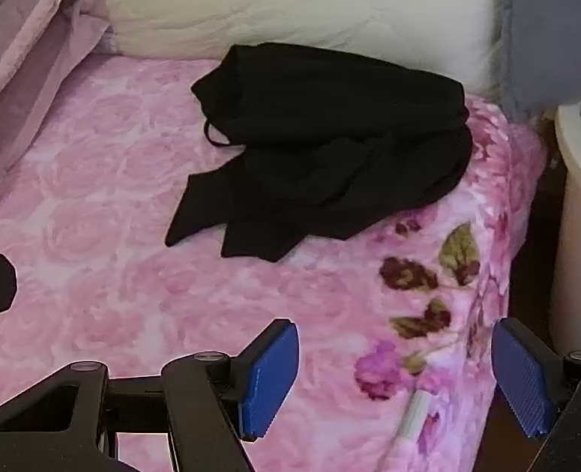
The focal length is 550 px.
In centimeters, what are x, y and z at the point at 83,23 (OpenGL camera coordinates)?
(-40.8, 39.1, -96.2)

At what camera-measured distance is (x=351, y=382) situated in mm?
536

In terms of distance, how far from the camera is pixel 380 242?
0.631 m

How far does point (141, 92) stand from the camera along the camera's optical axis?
3.061 feet

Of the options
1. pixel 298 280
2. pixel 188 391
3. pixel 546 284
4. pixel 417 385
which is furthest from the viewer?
pixel 546 284

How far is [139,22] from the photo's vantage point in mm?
925

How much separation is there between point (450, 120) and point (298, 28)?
0.301 metres

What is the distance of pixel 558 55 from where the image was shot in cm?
63.7

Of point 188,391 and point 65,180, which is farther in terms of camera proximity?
point 65,180

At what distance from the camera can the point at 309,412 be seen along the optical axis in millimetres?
526

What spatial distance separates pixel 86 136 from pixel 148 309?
0.394m

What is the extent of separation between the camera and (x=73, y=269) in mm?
725

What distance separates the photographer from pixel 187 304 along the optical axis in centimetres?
64.3

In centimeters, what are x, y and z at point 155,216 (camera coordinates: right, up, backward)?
(-18.4, 2.4, -74.7)

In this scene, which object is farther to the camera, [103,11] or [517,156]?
[103,11]

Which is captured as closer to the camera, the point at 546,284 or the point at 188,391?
the point at 188,391

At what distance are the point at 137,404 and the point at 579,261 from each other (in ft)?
2.609

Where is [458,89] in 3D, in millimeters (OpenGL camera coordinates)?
(217, 192, -691)

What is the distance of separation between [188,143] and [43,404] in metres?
0.763

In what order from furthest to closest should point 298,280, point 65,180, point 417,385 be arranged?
point 65,180
point 298,280
point 417,385

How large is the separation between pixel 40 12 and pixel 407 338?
2.696 feet

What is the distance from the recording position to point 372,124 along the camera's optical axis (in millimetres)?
665

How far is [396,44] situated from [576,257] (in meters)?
0.417
